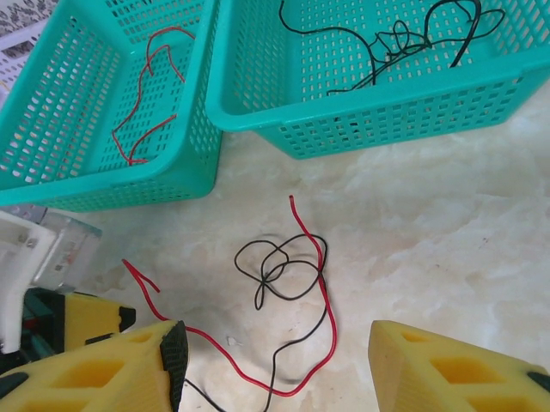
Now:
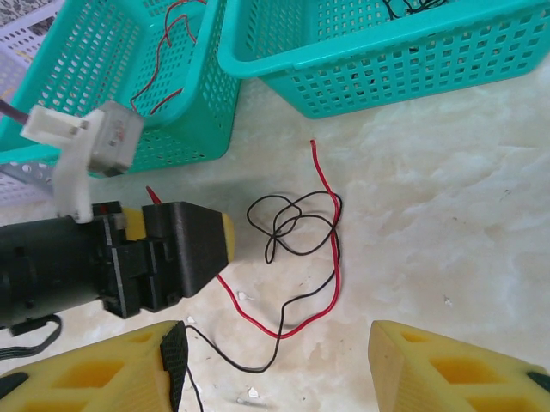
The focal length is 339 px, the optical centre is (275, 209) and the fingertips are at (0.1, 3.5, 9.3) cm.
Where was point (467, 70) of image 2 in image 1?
[446, 122]
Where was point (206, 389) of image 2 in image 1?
out of view
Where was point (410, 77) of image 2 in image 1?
[392, 127]
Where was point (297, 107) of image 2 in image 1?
[283, 150]
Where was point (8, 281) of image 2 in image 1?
out of view
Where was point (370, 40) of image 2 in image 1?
[355, 104]
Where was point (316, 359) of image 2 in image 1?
[307, 408]
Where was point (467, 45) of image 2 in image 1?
[446, 103]
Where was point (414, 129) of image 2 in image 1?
[396, 174]
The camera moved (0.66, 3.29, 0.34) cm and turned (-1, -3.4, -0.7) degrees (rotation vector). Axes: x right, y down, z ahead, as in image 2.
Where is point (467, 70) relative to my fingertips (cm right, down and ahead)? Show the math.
In image 1: (446, 122)
Lens distortion: small
With the camera's turn undone = (446, 122) rotated by (1, 3.4, 0.7) degrees = (474, 115)
Disparity in y = 115 - 70 = 45 px
Pixels from centre = 115 - 209 = -94 px
Depth = (focal length * move down - pixels from centre * move ahead) / disparity = (339 * 3.29 - (-94) * 0.34) / 45 = (1115.31 - (-31.96)) / 45 = 1147.27 / 45 = 25.5 cm
Right of the camera ~ 14.6 cm
Down from the camera ~ -10.6 cm
Offset = (right, down, depth) - fingertips = (14.6, -10.6, 25.5) - (0.1, 3.5, 9.3) = (14.5, -14.1, 16.2) cm
Between the fingers? no
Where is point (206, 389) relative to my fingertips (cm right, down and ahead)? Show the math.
In image 1: out of view, so can't triangulate
Estimated depth ~ 25.9 cm
Right of the camera ~ -5.3 cm
Down from the camera ~ 13.9 cm
Offset = (right, down, depth) - fingertips = (-5.3, 13.9, 25.9) - (0.1, 3.5, 9.3) = (-5.4, 10.4, 16.6) cm
Between the fingers? no
